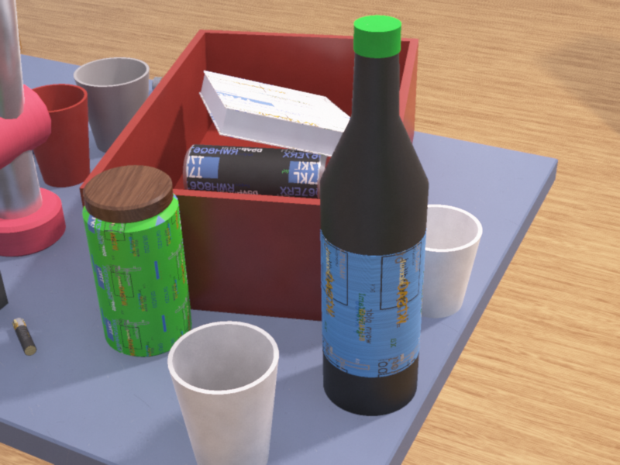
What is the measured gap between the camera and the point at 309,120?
33.16 inches

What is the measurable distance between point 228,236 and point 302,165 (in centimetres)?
11.2

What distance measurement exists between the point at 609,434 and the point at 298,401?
45.76 inches

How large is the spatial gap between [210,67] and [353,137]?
0.54 m

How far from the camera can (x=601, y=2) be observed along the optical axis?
3.72 m

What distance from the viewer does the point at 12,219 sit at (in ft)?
2.92

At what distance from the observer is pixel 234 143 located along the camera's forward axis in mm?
1087

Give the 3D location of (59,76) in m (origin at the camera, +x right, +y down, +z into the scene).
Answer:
(-0.352, -0.219, 1.278)

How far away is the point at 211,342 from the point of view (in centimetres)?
65.1

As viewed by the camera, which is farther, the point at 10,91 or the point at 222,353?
the point at 10,91

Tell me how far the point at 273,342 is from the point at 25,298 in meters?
0.32

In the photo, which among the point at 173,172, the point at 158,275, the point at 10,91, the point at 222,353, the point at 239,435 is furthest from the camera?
the point at 173,172

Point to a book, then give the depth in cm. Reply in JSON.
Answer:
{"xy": [273, 115], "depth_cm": 82.2}

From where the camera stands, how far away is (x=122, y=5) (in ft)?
12.52

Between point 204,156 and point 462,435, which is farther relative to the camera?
point 462,435

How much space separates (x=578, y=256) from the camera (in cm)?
219.3

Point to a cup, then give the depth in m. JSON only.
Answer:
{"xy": [230, 412], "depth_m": 0.599}

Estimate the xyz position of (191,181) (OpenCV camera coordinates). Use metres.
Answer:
(-0.111, -0.048, 0.853)

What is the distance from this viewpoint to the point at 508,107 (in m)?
2.90
